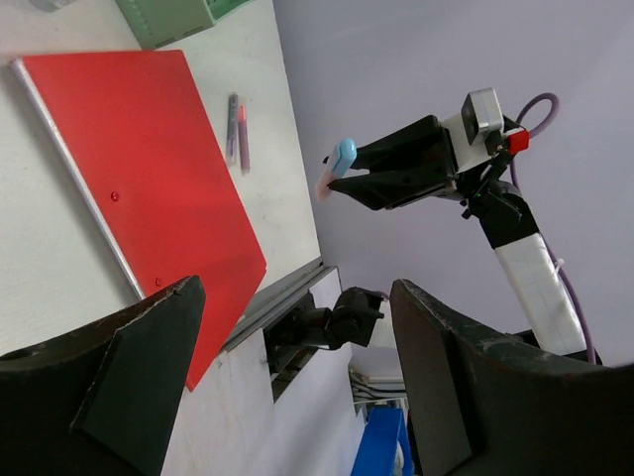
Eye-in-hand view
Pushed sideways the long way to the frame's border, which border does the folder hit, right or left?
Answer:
right
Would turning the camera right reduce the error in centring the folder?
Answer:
no
